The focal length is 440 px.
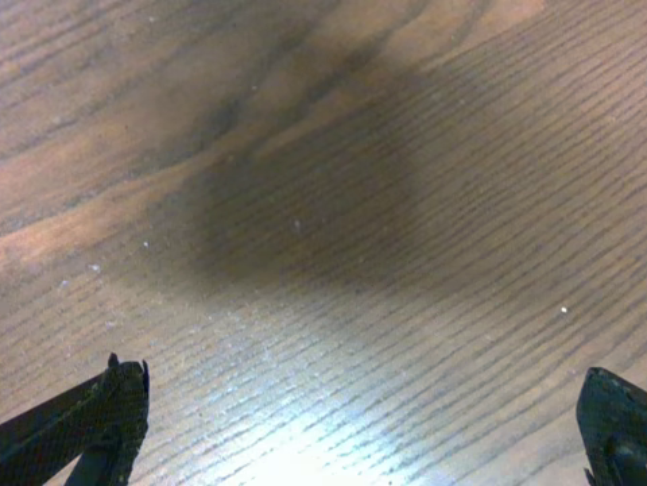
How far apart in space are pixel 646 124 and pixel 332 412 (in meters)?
0.18

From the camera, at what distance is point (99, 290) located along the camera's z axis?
0.18 metres

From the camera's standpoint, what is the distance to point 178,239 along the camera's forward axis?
178mm

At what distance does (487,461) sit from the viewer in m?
0.17

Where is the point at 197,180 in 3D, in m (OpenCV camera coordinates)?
(-0.050, -0.025, 0.180)

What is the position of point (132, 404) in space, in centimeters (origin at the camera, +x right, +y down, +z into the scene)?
(-3.9, 3.3, 9.4)

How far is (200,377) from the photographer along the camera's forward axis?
17.3 cm

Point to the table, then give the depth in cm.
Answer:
(339,203), 17.7 cm

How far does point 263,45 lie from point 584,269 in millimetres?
162

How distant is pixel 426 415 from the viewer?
0.17 m

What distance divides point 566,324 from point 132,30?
8.46 inches

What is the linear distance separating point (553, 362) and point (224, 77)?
0.18 m

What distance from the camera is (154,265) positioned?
0.583 ft

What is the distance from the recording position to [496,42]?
180 mm

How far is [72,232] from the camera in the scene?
18.0 centimetres
